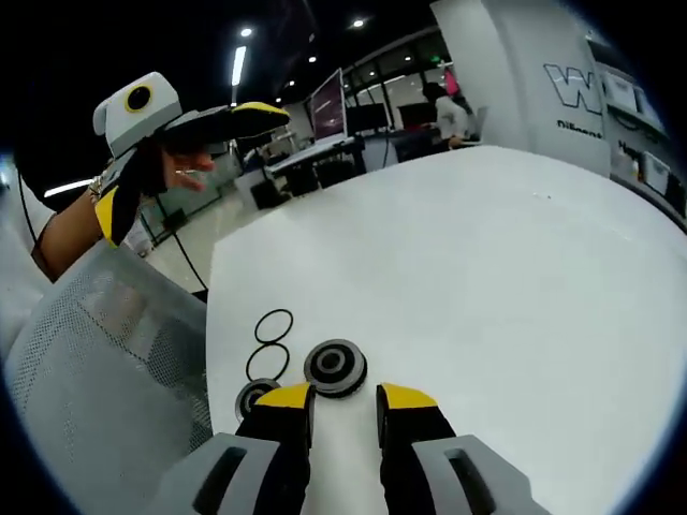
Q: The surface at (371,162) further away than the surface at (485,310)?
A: Yep
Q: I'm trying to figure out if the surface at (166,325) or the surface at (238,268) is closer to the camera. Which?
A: The surface at (166,325)
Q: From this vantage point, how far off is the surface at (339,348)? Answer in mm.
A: Approximately 151 mm
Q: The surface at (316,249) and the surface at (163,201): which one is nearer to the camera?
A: The surface at (316,249)
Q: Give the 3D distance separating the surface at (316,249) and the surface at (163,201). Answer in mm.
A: Approximately 5395 mm
